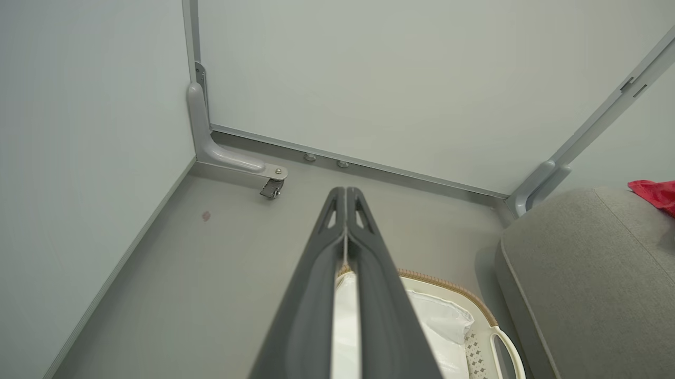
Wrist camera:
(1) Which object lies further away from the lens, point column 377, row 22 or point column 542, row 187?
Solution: Point column 542, row 187
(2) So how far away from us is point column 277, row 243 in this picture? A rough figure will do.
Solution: 580 mm
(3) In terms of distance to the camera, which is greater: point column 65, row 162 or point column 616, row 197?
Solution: Point column 616, row 197
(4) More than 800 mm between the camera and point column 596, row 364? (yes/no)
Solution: No
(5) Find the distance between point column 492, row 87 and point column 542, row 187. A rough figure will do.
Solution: 417 mm
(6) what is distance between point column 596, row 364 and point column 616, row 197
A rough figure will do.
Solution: 292 mm
